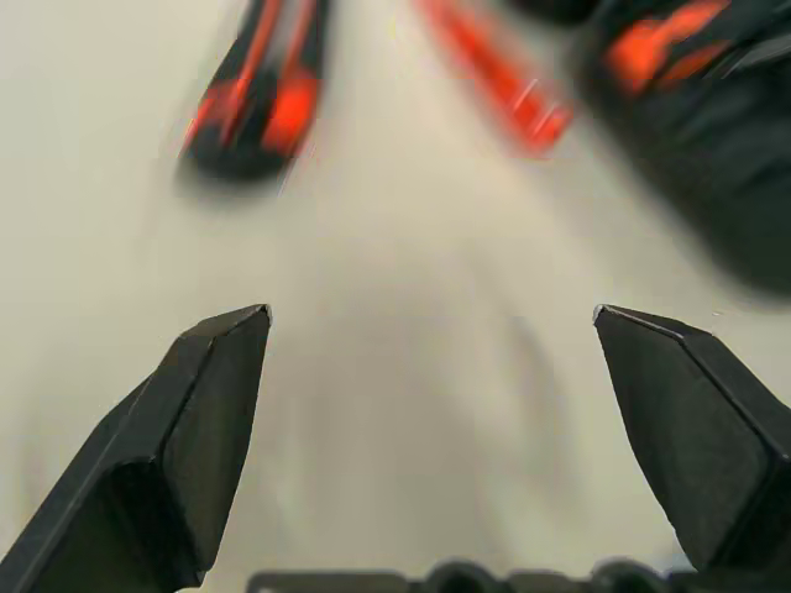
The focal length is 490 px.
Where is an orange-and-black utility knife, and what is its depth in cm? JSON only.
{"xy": [256, 110], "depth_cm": 16.5}
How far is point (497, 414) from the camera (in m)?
0.143
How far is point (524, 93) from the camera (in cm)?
17.8
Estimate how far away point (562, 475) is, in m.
0.136
